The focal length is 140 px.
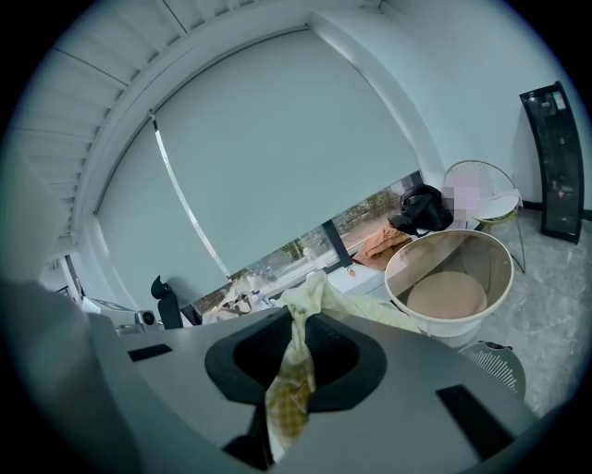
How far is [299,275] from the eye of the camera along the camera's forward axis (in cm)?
122.6

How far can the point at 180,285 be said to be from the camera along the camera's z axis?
100.9 cm

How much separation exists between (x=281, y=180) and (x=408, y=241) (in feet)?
2.985

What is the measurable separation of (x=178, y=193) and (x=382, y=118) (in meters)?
1.679

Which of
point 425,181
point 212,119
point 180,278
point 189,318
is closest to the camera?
point 212,119

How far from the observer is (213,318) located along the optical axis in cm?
83.2

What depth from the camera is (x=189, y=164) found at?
2.695 ft

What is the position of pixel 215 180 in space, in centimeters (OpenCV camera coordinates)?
(-59.7, -40.9, 85.7)

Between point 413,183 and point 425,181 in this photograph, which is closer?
point 425,181

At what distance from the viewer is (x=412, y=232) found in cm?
85.8

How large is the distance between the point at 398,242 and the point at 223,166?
1.277 meters

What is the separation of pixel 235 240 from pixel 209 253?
252 millimetres

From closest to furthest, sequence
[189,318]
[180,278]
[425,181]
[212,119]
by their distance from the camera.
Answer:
[212,119] < [425,181] < [180,278] < [189,318]

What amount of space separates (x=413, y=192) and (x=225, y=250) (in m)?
1.411

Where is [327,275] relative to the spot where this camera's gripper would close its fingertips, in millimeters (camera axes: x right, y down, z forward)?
(233, 240, 984)

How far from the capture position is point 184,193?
0.865 metres

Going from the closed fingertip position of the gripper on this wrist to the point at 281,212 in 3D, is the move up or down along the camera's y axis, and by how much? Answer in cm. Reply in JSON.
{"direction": "up", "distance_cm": 22.8}

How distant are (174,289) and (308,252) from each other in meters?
1.357

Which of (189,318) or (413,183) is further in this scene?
(189,318)

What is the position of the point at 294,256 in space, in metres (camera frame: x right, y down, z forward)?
(-0.050, 0.176, 1.357)

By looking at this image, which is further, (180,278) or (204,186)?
(180,278)

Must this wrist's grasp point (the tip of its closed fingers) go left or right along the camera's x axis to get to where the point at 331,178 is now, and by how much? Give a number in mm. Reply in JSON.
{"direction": "right", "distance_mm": 218}

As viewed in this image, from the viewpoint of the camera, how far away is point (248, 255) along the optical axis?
0.966m

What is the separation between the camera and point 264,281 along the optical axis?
1384 mm

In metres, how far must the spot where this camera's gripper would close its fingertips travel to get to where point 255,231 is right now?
0.884

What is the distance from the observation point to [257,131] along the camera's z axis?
79.7 centimetres

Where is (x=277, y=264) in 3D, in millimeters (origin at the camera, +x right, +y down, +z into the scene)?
(-217, 253, 1370)
